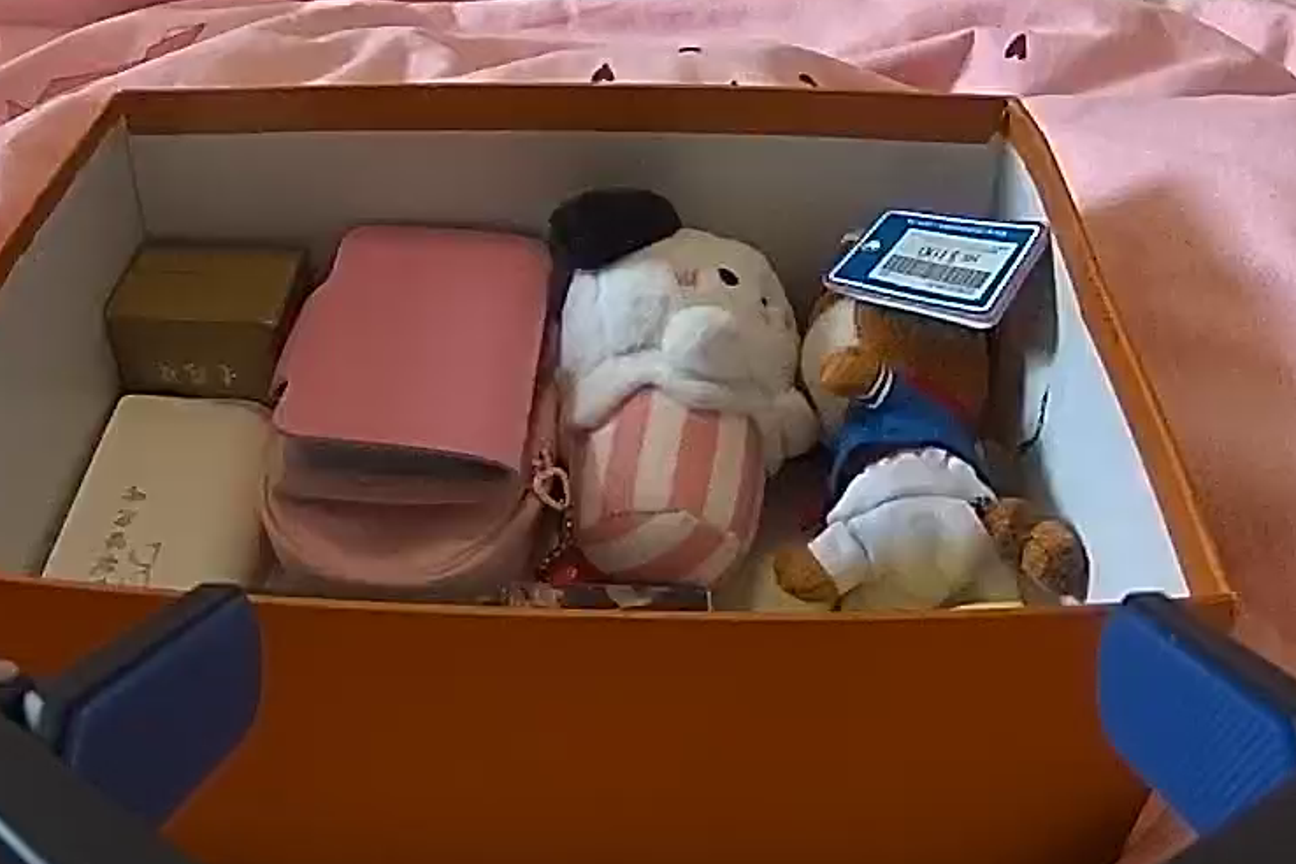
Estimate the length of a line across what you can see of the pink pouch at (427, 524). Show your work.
Physical size ~ 8.4 cm
Edge pixels: (290, 578), (561, 472)
Size in pixels = sqrt((561 - 290)**2 + (578 - 472)**2) = 291 px
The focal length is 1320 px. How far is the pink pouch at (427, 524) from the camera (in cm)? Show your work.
Depth = focal length * physical size / size in pixels = 1320 * 8.4 / 291 = 38.1 cm
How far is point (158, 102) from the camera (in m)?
0.402
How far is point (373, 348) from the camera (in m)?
0.381
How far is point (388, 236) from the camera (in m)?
0.423
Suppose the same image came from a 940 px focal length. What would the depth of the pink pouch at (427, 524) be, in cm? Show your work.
Depth = focal length * physical size / size in pixels = 940 * 8.4 / 291 = 27.1 cm
